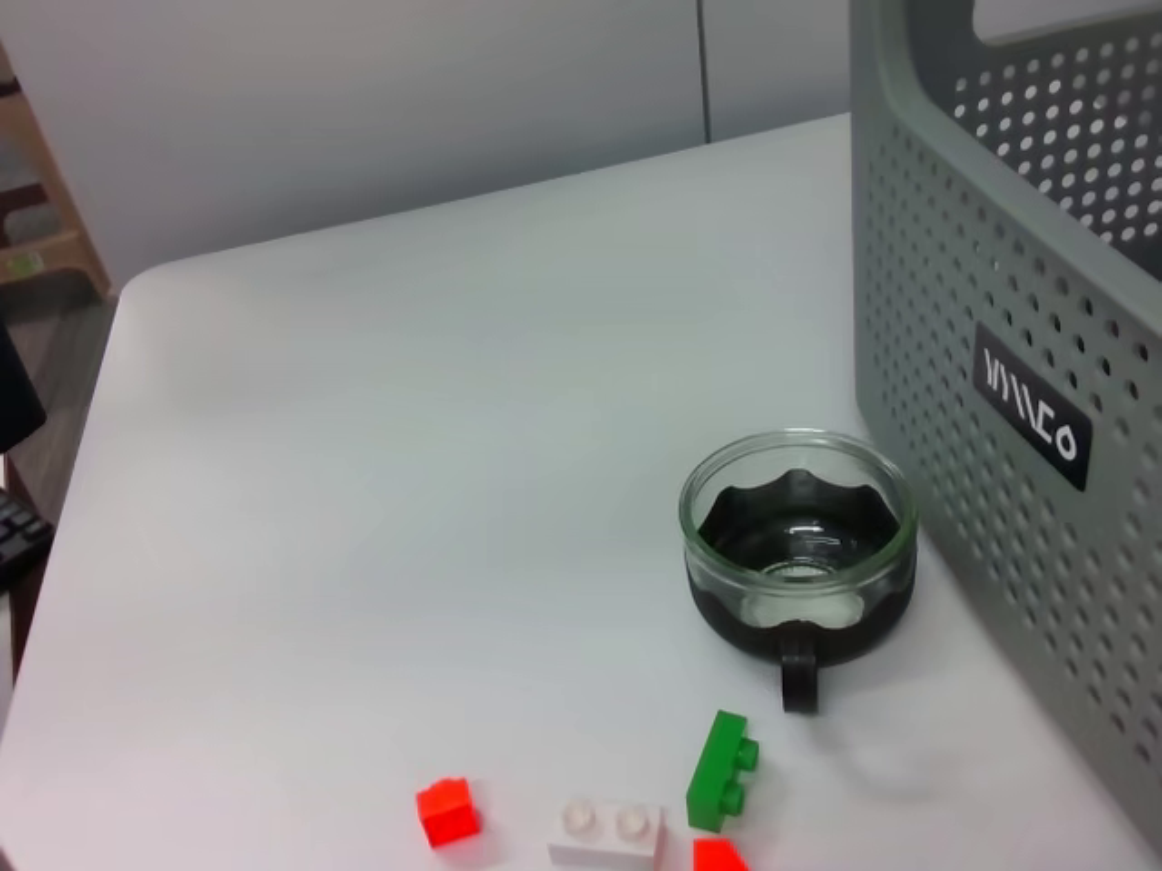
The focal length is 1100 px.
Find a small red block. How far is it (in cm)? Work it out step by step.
Location: (449, 817)
Edges: (420, 820), (470, 803)
Span in the image = sqrt((470 - 420)^2 + (820 - 803)^2) = 53 px
True span ≈ 1.5 cm
Depth = focal length * true span / span in the image = 1100 * 1.5 / 53 = 31.1 cm
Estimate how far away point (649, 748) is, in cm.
34.3
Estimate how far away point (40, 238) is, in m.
2.24
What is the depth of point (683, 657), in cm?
36.9
